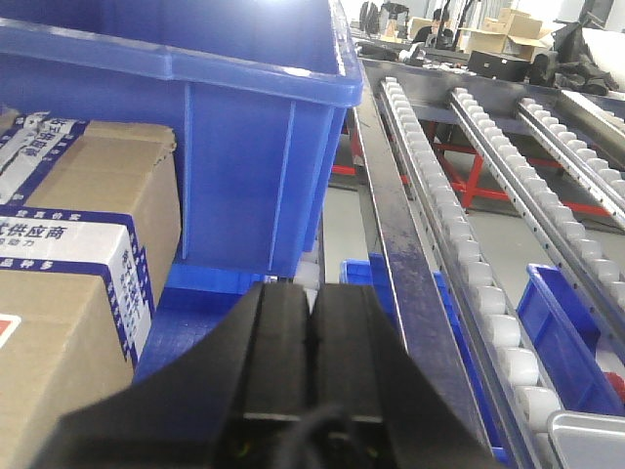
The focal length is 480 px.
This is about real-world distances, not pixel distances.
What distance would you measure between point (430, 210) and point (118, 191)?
42.0 centimetres

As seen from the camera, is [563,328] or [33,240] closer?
[33,240]

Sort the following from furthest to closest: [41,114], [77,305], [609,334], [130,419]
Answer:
[609,334] → [41,114] → [77,305] → [130,419]

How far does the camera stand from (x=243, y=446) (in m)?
0.072

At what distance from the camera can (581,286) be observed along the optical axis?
1.805 feet

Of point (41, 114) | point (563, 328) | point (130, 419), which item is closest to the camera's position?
point (130, 419)

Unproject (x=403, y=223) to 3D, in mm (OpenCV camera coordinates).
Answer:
(99, 10, 461)

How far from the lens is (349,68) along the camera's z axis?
0.312 metres

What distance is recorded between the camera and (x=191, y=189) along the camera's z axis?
0.339 meters

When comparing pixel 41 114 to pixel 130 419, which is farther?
pixel 41 114

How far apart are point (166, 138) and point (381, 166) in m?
0.344

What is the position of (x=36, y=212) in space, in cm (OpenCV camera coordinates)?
(-13.3, 0.0, 24.7)

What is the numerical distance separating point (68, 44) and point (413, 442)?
29.0 cm

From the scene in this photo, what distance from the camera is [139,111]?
1.028 feet

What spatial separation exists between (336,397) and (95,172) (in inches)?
9.42

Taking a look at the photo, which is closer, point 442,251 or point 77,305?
point 77,305

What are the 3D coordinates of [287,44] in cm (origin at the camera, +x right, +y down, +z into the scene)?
(-1.6, -22.0, 63.6)

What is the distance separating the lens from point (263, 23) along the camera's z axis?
2.215 feet

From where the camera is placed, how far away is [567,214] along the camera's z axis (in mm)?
601

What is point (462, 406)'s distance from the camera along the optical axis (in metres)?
0.329

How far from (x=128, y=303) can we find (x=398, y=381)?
21.0 cm

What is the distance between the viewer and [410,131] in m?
0.763

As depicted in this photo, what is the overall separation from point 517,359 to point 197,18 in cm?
59.6
